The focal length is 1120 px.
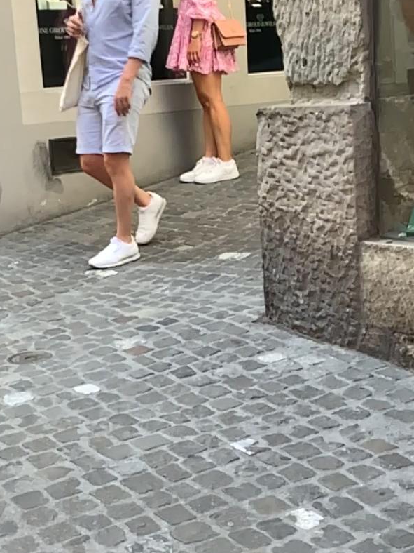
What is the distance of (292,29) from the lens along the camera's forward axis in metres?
4.08

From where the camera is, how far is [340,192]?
3955 millimetres

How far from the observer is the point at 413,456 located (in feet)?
10.4

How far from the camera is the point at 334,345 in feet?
13.4

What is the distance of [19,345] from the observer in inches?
172

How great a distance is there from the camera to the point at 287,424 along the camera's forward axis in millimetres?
3401

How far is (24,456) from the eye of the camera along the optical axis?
10.8 feet

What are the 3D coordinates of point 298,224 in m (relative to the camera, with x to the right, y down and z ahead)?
(0.33, -0.19, 4.11)

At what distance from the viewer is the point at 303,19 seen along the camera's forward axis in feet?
13.1

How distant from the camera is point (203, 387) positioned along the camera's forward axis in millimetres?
3742
